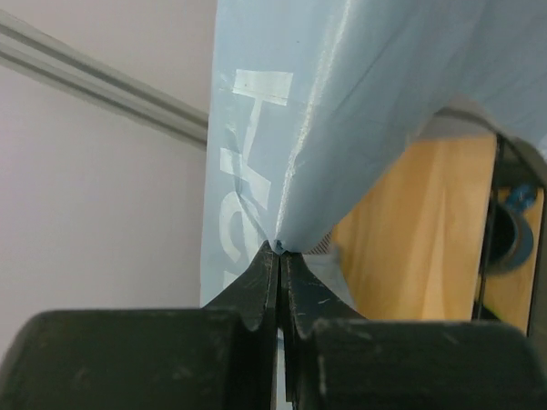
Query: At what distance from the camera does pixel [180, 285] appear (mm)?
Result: Approx. 368 mm.
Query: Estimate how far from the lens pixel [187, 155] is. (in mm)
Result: Approx. 427 mm.
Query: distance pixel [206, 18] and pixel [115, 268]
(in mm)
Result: Approx. 241 mm.
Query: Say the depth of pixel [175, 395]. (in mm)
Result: Approx. 30 mm.
